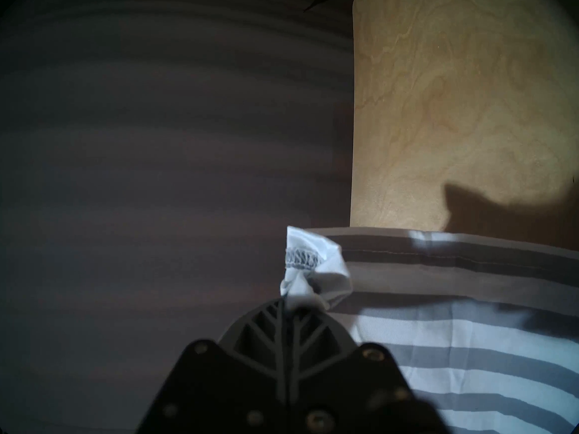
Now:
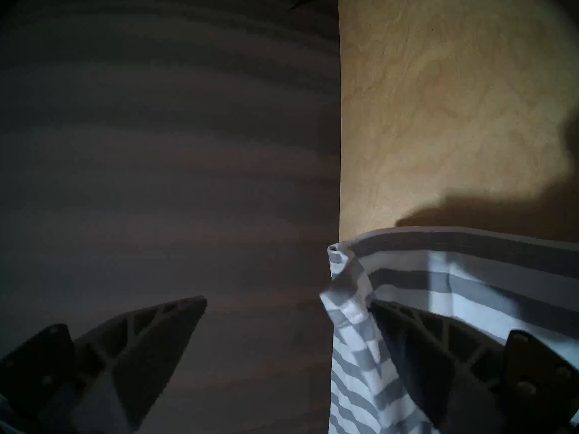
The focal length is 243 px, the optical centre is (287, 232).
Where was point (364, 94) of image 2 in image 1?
[375, 104]
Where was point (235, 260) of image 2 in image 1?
[252, 254]
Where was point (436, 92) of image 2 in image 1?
[439, 107]
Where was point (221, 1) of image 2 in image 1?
[238, 1]
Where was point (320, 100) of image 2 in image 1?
[336, 98]
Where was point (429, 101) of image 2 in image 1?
[432, 116]
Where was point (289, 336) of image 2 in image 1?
hidden
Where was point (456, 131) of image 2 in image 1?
[455, 146]
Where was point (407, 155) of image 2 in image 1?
[412, 165]
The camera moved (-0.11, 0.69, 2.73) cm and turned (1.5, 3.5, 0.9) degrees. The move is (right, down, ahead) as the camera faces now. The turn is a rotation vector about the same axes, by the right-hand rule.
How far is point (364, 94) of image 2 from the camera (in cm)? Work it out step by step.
In image 1: (375, 104)
Lens distortion: too large to triangulate
Depth ≈ 24.8 cm
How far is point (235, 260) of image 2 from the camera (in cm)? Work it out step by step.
In image 1: (252, 254)
Lens distortion: small
Without the rotation = (252, 254) rotated by (-1.5, -3.5, -0.9) degrees = (237, 261)
Disparity in x = 237 - 235 = 2 px, too small to triangulate
Depth ≈ 75.9 cm
